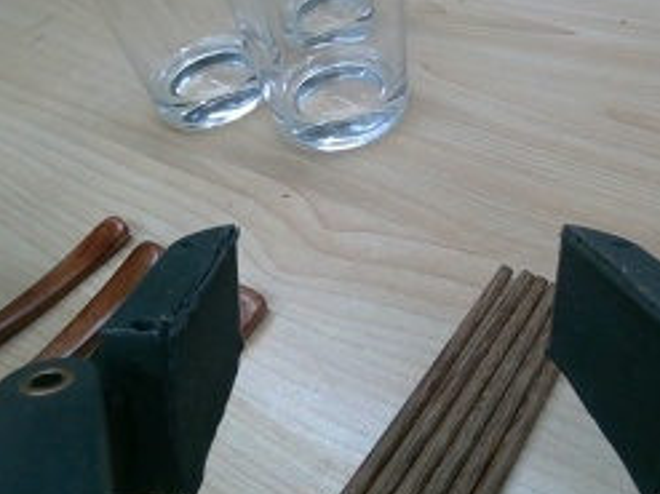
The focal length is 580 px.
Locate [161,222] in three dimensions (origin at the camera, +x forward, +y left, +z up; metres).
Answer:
(0.250, 0.072, 0.010)

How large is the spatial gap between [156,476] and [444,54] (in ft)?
0.857

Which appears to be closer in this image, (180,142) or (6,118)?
(180,142)

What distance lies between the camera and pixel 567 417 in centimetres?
16.4

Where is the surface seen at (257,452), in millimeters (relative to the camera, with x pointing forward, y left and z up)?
(176, 21, -62)

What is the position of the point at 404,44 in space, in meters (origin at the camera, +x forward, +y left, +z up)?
(0.243, -0.032, 0.087)

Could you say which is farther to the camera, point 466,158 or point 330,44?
point 466,158

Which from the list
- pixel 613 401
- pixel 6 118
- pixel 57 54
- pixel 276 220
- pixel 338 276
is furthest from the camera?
pixel 57 54

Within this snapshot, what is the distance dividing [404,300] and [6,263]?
0.174 metres

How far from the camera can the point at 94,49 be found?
0.366 metres

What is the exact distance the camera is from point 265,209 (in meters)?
0.242

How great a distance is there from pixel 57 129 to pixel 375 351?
0.740 ft

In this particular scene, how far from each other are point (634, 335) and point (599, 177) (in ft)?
0.516

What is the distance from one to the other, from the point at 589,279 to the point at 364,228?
0.455ft

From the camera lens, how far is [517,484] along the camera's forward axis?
0.510 feet

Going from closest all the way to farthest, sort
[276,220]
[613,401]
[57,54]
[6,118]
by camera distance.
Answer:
[613,401] → [276,220] → [6,118] → [57,54]

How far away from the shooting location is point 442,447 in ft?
0.530

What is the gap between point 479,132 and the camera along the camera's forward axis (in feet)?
0.808

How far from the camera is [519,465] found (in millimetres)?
158

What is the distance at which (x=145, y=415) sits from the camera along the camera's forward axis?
72mm

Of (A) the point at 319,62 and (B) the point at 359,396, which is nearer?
(B) the point at 359,396

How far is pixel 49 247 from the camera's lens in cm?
25.5

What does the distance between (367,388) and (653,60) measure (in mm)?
199
